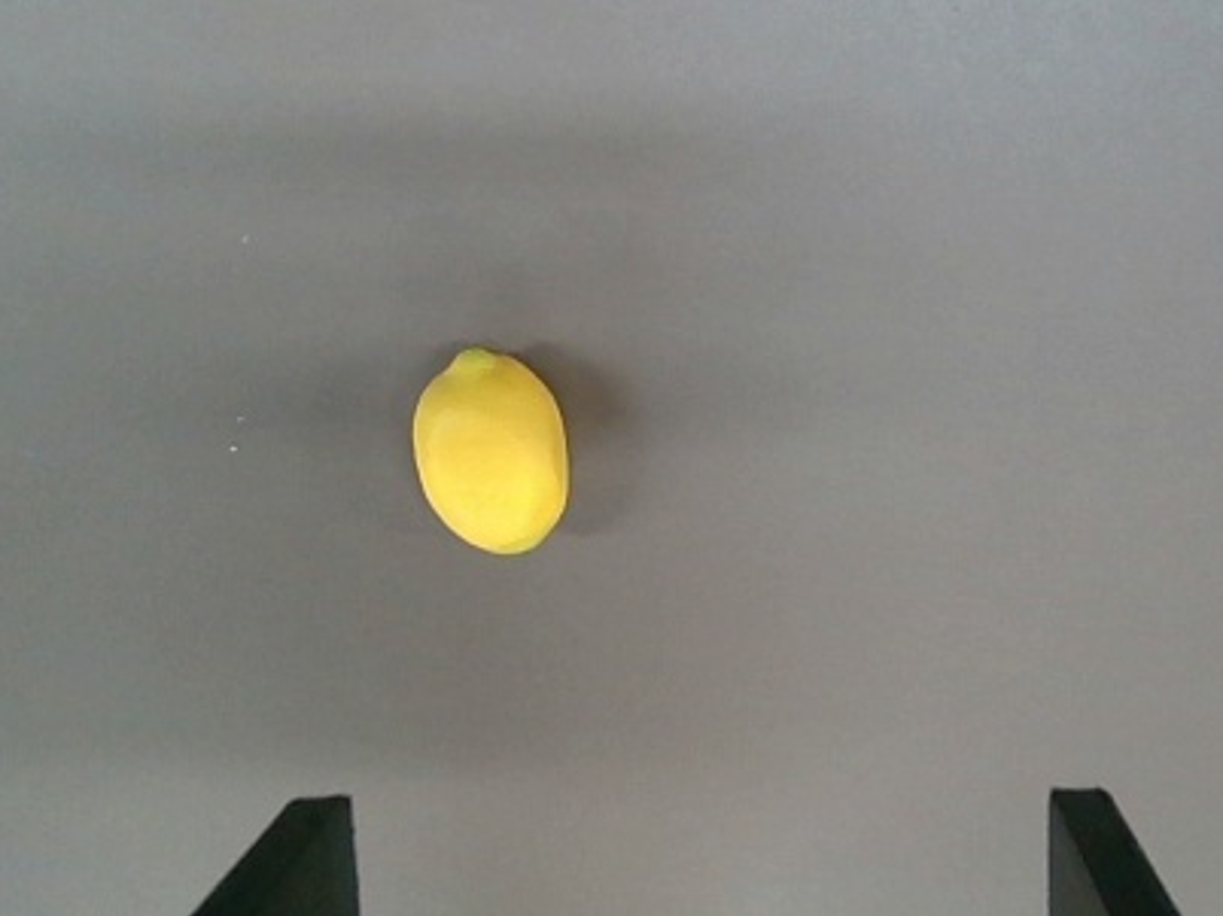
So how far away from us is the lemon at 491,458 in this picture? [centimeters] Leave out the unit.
48.2
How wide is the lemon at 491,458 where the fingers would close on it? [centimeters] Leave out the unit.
6.1
